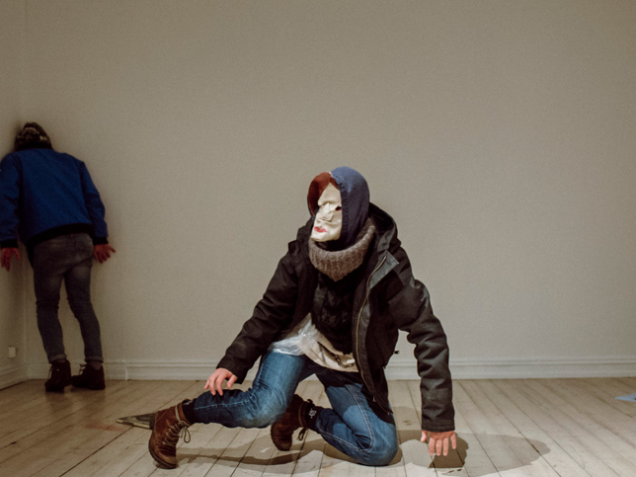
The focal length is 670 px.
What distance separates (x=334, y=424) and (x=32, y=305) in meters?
2.47

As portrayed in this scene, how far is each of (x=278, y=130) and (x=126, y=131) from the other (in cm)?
92

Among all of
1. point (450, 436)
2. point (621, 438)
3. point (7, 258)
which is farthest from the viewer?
point (7, 258)

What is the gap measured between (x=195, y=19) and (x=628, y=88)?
2491 millimetres

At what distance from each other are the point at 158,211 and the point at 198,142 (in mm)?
474

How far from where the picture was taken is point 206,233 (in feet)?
12.7

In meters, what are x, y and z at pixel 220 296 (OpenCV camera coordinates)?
(-0.57, 0.34, 3.86)

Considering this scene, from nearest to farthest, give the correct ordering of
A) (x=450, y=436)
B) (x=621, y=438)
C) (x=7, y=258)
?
(x=450, y=436) < (x=621, y=438) < (x=7, y=258)

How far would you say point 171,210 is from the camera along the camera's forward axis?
389cm

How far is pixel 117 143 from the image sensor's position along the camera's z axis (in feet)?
12.9

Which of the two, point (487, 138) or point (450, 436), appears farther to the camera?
point (487, 138)

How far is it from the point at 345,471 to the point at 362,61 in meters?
2.44

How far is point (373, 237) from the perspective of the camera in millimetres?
2135

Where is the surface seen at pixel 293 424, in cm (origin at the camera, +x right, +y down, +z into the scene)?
(-9, 65, 235)

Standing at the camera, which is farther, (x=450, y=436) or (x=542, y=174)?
(x=542, y=174)

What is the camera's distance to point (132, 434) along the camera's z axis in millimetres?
2684

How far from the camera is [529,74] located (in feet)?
12.6

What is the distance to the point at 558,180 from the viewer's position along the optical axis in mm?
3805

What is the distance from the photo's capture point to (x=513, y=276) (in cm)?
379

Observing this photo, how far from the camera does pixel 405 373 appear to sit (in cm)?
378

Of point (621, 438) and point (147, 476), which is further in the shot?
point (621, 438)

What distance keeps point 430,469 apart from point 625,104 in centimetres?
256

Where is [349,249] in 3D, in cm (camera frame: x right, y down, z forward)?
(9, 3, 204)
